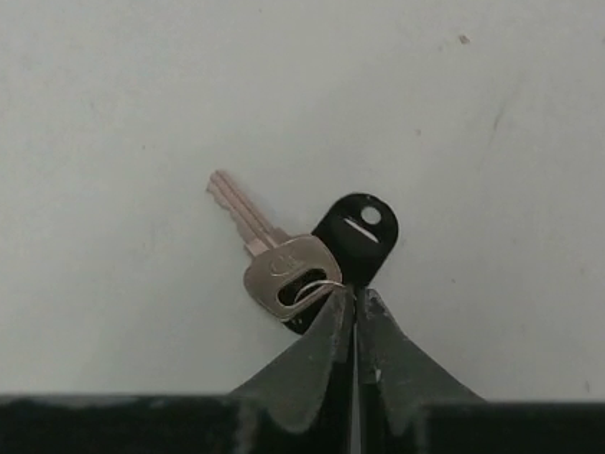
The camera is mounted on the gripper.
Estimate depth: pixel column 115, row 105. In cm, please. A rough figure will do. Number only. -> 18
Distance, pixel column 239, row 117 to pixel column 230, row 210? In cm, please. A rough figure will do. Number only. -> 3
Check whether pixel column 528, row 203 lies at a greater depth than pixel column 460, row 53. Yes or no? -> no
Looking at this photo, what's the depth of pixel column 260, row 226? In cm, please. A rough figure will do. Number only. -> 16
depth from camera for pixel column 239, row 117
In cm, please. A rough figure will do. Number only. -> 18
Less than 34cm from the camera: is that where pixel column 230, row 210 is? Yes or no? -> yes
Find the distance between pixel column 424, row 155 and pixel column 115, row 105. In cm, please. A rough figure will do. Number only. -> 10
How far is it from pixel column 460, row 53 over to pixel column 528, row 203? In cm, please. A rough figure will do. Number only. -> 6
